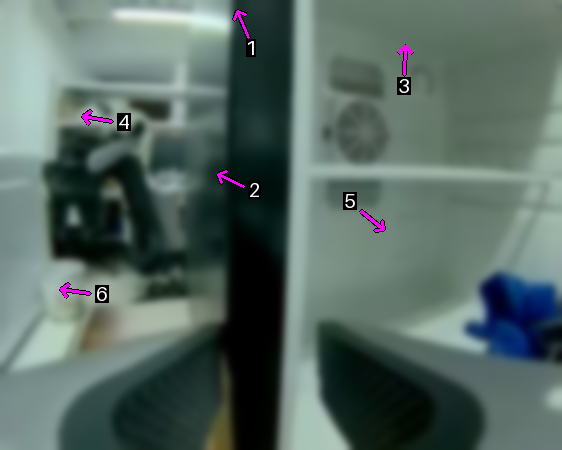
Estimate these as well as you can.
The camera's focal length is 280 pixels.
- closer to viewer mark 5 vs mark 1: mark 1
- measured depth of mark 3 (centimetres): 33.0
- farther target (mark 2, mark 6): mark 6
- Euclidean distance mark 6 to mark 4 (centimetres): 322.3
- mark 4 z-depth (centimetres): 255.0
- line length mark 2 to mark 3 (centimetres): 38.7
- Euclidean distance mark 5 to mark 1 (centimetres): 36.7
